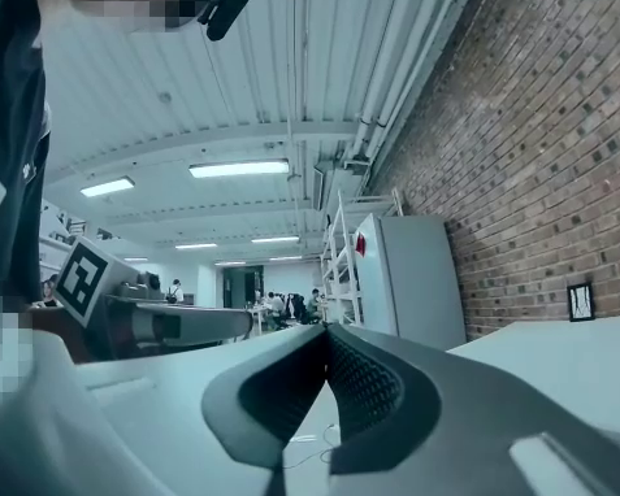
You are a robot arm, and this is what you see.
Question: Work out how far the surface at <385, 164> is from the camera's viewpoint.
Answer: 2.16 metres

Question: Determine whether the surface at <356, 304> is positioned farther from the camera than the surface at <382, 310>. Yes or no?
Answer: Yes

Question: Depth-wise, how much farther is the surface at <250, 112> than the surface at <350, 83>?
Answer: 0.31 metres

